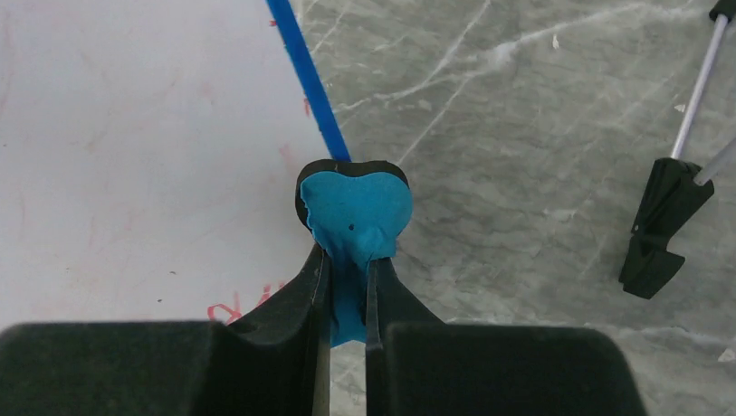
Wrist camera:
<question>What is the distance between the camera and point <212, 162>, in metres? Round it. Reply in plain English.</question>
<answer>The depth of point <212, 162> is 0.13m.</answer>
<question>What is the distance between the camera and point <121, 154>, in metres? Round it. Reply in plain English.</question>
<answer>The depth of point <121, 154> is 0.13m.</answer>
<question>What is the distance between the camera and point <673, 96>, in metres? Round it. Reply in plain English.</question>
<answer>The depth of point <673, 96> is 0.22m.</answer>
<question>What is the distance between the camera and point <592, 277>, in metres? Round it. Reply in plain English.</question>
<answer>The depth of point <592, 277> is 0.22m.</answer>
<question>What is the distance between the camera and point <355, 62>, in metres? Round it. Reply in plain English.</question>
<answer>The depth of point <355, 62> is 0.26m.</answer>
<question>What is the distance between the camera and point <74, 177>, in metres? Round it. Reply in plain English.</question>
<answer>The depth of point <74, 177> is 0.13m.</answer>
<question>What depth would a depth sensor at the camera report for point <126, 186>, in metres? Round it. Reply in plain English.</question>
<answer>The camera sees point <126, 186> at a depth of 0.13m.</answer>
<question>Please determine how far apart point <673, 96> and point <592, 277> are. Report lengths in metres. Round it. Reply in plain English.</question>
<answer>The real-world distance between point <673, 96> and point <592, 277> is approximately 0.11m.</answer>
